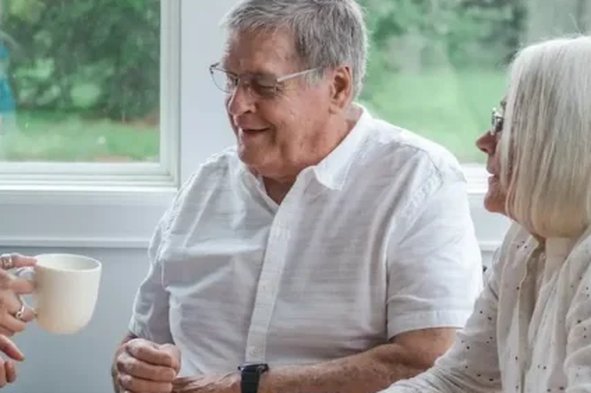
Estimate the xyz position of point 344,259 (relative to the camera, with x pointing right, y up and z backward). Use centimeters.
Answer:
(8, -11, -228)

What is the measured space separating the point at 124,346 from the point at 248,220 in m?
0.32

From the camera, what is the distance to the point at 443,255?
224cm

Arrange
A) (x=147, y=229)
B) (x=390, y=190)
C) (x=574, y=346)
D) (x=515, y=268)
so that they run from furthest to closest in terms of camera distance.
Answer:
1. (x=147, y=229)
2. (x=390, y=190)
3. (x=515, y=268)
4. (x=574, y=346)

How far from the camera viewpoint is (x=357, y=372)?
216 cm

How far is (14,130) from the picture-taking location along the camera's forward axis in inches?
122

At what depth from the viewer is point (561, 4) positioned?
308 centimetres

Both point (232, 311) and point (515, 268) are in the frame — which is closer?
point (515, 268)

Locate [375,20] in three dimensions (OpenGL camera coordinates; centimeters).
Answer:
(19, 41, -307)

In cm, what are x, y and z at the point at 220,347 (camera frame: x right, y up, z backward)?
(-13, -27, -234)

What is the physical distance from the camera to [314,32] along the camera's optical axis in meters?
2.29

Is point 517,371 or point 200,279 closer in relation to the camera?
point 517,371

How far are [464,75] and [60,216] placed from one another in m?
0.99

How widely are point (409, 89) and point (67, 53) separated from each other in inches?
31.7

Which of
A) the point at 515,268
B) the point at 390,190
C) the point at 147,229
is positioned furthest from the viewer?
the point at 147,229

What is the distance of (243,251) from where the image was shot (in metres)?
2.34

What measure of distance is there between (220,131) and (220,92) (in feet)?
0.28

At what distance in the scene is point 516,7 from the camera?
3083 mm

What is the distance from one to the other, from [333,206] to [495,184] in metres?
0.49

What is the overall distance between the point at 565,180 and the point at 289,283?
2.38ft

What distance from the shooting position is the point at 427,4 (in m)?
3.07

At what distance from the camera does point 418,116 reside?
3.10m

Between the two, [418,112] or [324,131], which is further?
[418,112]
